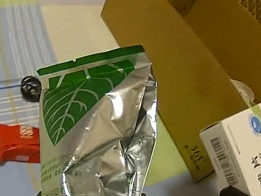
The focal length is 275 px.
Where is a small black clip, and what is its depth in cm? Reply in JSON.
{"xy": [30, 87], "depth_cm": 33.5}
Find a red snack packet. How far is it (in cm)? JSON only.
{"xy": [18, 142], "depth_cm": 28.1}
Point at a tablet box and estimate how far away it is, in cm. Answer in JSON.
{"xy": [245, 155], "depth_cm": 17.6}
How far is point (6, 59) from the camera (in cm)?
36.4
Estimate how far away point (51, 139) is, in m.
0.137
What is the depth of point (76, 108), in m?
0.140
